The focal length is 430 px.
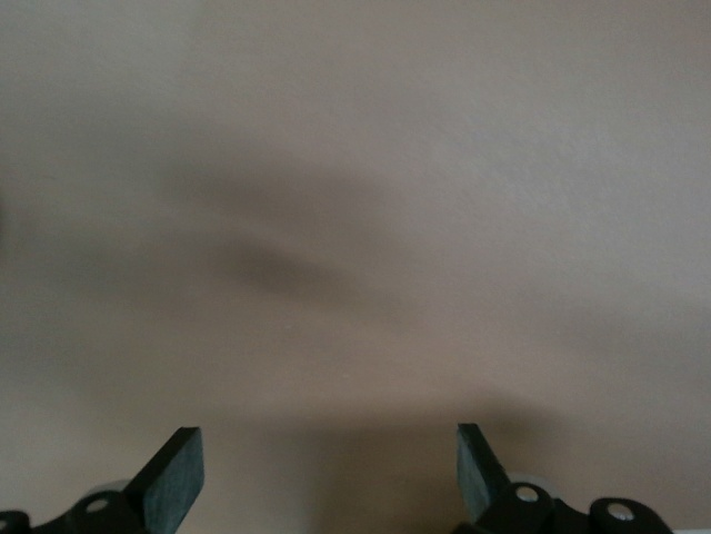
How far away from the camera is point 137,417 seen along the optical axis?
1.261 ft

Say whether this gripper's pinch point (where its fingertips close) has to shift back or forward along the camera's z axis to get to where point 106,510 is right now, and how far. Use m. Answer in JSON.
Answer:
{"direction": "back", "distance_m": 0.063}

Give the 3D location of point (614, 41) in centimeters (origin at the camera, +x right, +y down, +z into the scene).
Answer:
(17.4, -15.6, 29.0)

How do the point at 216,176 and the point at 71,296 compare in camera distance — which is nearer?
the point at 216,176

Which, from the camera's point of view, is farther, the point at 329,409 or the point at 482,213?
the point at 329,409

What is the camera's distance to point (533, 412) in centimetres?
36.3

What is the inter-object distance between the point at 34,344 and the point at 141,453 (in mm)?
134

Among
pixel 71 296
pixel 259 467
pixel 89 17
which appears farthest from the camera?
pixel 259 467

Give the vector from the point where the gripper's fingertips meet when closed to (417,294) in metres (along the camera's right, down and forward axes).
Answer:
(0.056, -0.044, 0.178)

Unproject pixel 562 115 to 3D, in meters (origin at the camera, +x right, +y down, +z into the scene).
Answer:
(0.145, -0.111, 0.303)

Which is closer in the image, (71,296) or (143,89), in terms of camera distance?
(143,89)

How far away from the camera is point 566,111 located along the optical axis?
30.3 cm

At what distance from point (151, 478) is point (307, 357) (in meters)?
0.246

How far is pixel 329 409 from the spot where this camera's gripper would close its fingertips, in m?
0.216

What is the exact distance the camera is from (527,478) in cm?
38.0

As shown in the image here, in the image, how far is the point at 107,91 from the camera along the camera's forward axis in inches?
12.37

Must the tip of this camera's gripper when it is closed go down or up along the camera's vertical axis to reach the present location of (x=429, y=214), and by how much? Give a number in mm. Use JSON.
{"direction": "up", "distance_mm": 106}

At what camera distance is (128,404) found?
38.1 cm

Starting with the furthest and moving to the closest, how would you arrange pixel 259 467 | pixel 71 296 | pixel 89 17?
pixel 259 467, pixel 71 296, pixel 89 17

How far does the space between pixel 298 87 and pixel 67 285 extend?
25.0 cm

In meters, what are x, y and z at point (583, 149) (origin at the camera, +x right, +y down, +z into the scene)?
(0.162, -0.088, 0.309)

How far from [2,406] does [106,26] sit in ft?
1.116

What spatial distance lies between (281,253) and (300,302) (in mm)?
42

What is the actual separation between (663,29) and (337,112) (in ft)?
0.743

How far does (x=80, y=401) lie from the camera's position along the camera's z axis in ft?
1.255

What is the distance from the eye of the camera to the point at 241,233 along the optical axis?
1.103 feet

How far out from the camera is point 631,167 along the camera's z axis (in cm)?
31.0
